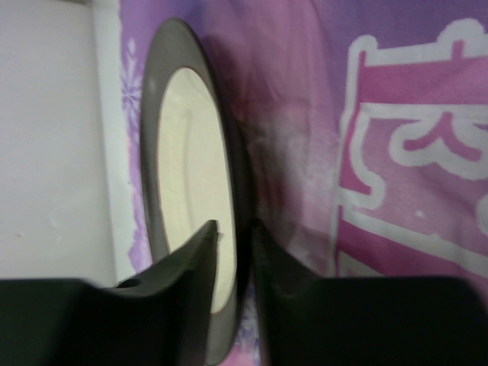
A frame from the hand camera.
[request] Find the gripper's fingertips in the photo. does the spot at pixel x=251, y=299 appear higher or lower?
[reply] Lower
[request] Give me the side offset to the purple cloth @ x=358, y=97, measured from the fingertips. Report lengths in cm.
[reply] Right 5 cm
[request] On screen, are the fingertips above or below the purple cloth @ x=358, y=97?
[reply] Below
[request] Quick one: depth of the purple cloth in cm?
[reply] 11 cm
